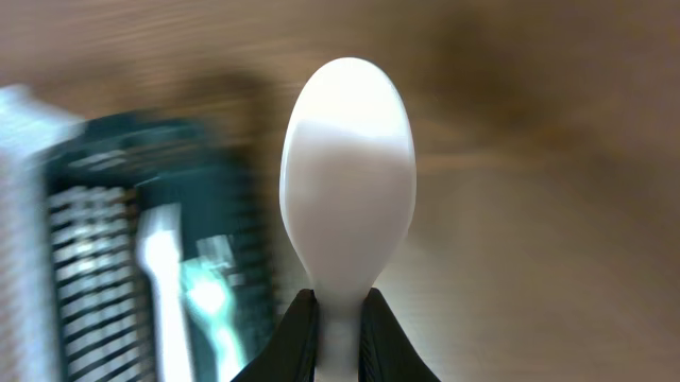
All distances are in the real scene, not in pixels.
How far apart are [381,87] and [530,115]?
21.7 centimetres

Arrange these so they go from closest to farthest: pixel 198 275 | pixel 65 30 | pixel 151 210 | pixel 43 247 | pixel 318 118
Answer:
1. pixel 318 118
2. pixel 43 247
3. pixel 198 275
4. pixel 151 210
5. pixel 65 30

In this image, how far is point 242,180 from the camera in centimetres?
28.5

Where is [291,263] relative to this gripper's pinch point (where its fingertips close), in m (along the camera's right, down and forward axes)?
(-0.036, 0.025, 0.183)

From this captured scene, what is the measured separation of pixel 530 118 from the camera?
0.830ft

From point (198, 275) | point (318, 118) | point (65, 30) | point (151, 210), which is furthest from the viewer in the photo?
point (65, 30)

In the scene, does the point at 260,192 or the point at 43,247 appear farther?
the point at 260,192

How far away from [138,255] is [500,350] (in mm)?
295

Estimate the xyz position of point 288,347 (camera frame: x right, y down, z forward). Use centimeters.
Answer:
(-0.9, 3.0, 6.6)

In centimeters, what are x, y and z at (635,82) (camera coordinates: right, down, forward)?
(21.2, -7.6, 24.2)

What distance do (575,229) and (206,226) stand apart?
11.09 inches

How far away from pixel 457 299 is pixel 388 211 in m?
0.204

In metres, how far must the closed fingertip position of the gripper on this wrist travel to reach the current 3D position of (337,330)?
0.011

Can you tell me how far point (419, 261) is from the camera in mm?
262

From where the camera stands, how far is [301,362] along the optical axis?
6.1cm

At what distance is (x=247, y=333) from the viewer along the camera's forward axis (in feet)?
0.857

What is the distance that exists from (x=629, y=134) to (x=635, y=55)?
0.056m

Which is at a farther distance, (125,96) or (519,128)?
(125,96)

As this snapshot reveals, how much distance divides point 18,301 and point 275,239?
0.261m

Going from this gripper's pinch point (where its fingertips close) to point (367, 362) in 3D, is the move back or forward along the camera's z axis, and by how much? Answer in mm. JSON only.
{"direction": "back", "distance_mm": 29}

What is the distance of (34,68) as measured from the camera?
327 mm

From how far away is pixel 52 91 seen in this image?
32.3 cm

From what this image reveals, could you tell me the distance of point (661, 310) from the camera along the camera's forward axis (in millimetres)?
234

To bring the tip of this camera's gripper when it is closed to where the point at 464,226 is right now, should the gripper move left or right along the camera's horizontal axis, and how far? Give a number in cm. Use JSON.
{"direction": "right", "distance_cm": 9.6}

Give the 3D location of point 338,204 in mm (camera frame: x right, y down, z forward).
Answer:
(0, 4, 85)

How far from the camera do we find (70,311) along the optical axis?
226 mm

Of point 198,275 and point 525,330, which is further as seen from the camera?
point 198,275
